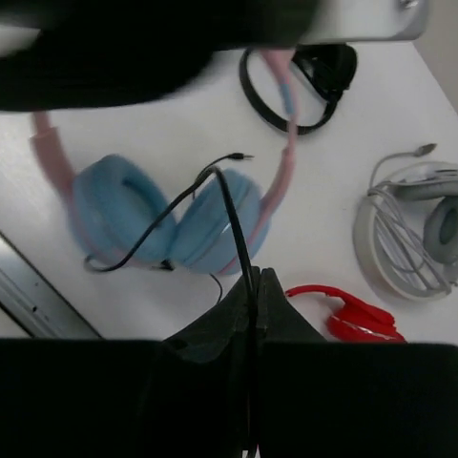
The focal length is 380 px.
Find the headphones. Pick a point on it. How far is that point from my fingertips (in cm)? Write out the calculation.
Where the fingertips would meet: at (259, 274), depth ~ 14.9 cm
Headphones: at (420, 267), depth ~ 58.4 cm
Forward = object depth - fingertip depth = 58.4 - 14.9 = 43.5 cm
Right of the fingertips ~ 23.3 cm
Down from the fingertips ~ 4.6 cm
Distance = sqrt(forward**2 + right**2 + down**2) = sqrt(43.5**2 + 23.3**2 + 4.6**2) = 49.6 cm
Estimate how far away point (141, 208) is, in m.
0.28
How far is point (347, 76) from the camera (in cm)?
52.1
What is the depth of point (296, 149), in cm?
52.5
